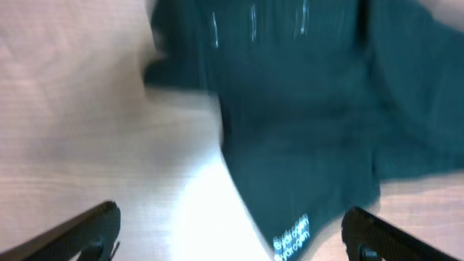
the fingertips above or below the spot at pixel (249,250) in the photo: above
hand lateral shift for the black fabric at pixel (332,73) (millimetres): right: 106
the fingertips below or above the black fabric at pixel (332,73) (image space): below
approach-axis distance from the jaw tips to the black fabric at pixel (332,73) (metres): 0.18
